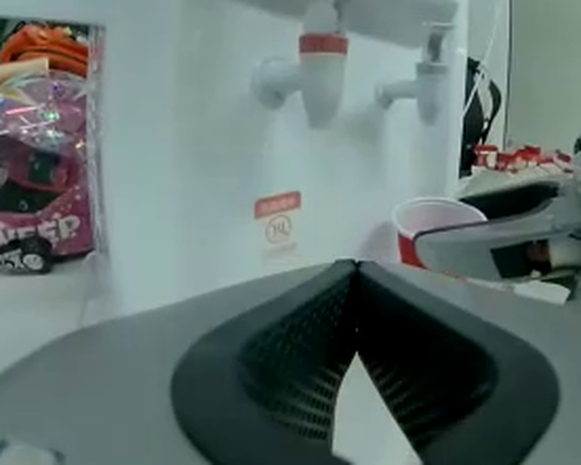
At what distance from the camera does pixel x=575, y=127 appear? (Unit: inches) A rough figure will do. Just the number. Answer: 31
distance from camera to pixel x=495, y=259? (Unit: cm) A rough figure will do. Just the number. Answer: 19
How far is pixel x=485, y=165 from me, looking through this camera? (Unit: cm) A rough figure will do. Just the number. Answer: 77
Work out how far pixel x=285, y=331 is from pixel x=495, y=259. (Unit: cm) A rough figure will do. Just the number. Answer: 17
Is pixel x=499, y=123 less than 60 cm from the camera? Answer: no
